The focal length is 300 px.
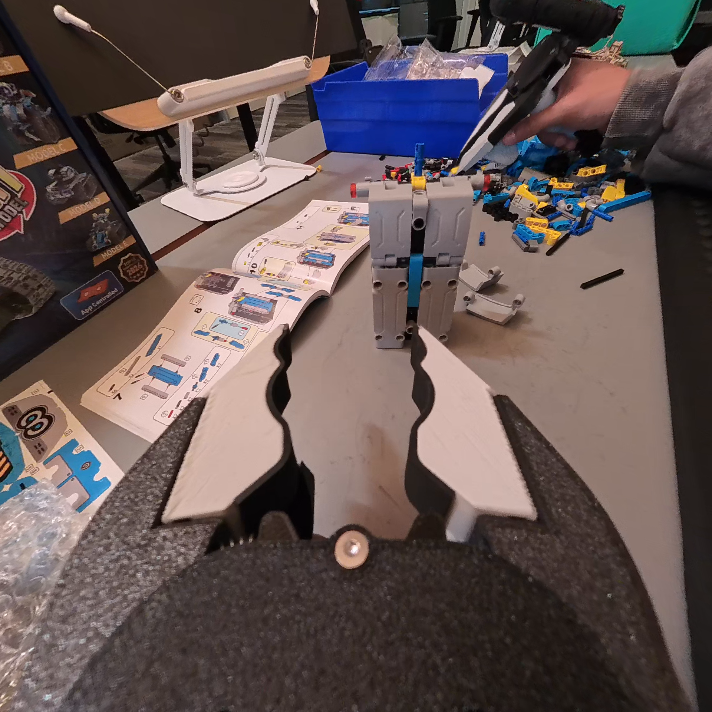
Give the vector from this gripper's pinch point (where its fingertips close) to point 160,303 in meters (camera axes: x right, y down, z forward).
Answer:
(-0.201, -0.040, 0.154)

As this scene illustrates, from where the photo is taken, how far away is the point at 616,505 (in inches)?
6.15

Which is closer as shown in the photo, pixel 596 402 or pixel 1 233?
pixel 596 402

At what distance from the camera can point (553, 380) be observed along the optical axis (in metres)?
0.21

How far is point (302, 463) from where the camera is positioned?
0.608 ft

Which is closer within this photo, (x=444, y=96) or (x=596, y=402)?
(x=596, y=402)

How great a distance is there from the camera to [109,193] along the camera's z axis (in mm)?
280

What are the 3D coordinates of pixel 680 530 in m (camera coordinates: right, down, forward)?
(0.160, 0.086, 0.147)

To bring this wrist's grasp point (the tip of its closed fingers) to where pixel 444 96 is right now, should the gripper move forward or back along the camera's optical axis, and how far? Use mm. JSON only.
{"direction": "forward", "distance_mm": 279}

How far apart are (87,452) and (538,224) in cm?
45.7

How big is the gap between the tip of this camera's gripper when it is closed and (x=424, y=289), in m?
0.07

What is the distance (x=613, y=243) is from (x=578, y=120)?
167mm

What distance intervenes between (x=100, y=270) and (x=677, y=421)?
474 mm

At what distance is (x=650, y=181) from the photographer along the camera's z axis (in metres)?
0.36

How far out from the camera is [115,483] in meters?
0.19

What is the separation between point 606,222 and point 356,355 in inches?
12.98

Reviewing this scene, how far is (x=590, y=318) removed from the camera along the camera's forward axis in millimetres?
242

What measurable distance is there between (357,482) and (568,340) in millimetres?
192

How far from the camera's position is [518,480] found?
67mm

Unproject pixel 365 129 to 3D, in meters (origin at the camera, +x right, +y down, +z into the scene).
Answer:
(0.017, -0.394, 0.518)

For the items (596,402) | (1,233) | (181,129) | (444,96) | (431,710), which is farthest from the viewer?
(444,96)

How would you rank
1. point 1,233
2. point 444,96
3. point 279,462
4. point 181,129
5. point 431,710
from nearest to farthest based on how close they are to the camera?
point 431,710 < point 279,462 < point 1,233 < point 181,129 < point 444,96

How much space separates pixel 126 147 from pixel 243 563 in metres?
3.70

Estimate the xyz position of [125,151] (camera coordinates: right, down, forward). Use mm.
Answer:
(-2040, -1810, 2648)

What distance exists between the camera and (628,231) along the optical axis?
1.038 ft

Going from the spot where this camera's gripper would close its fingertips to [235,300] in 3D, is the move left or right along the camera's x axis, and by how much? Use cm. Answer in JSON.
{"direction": "left", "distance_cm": 10.9}

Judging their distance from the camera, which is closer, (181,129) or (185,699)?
(185,699)
